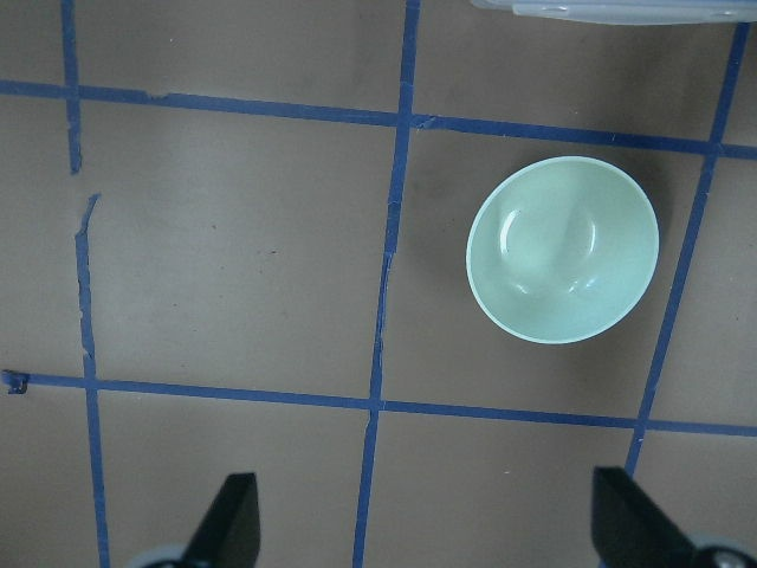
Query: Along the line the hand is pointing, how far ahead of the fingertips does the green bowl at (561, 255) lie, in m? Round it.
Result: 0.29
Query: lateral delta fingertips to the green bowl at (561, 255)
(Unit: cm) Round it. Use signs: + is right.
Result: +13
